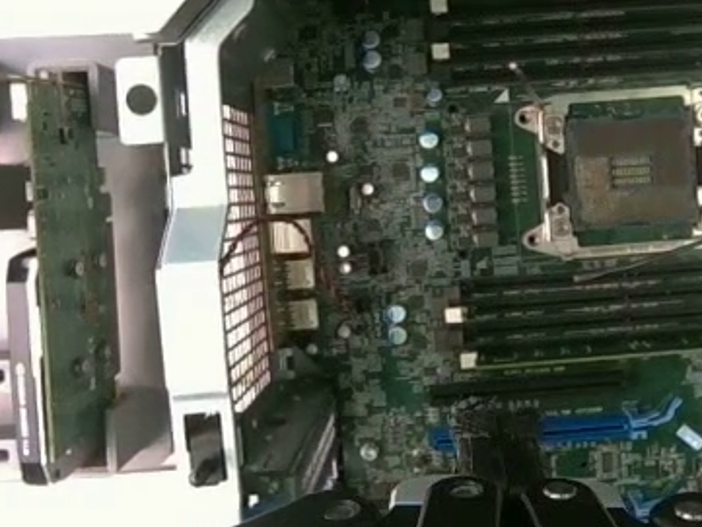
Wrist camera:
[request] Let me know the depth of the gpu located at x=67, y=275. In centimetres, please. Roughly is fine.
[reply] 32
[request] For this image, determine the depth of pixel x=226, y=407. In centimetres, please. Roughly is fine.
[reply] 21
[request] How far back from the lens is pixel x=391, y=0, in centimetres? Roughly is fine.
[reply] 34
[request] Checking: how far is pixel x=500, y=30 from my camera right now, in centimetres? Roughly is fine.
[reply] 34
